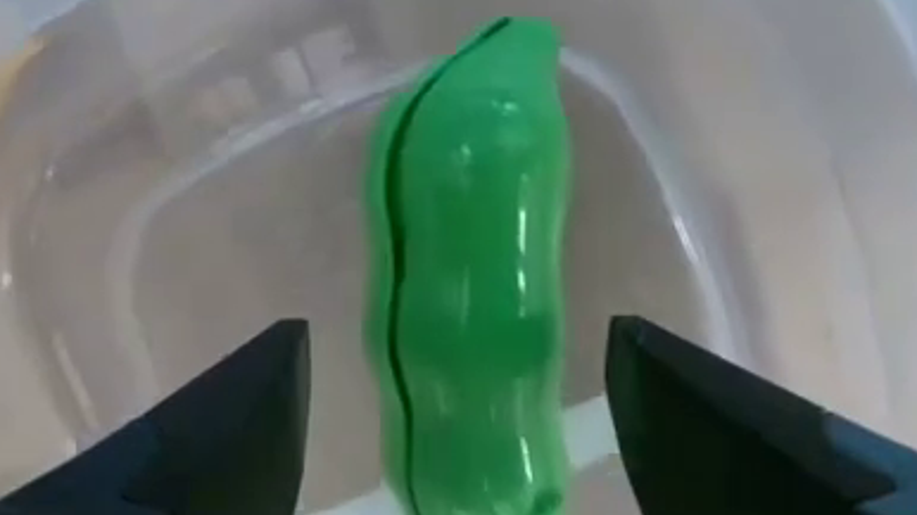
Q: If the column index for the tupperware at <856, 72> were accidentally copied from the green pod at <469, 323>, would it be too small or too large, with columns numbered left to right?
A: Too small
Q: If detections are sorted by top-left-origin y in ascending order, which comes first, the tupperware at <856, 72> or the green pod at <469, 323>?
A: The tupperware
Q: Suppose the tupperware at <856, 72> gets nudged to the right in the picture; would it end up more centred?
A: No
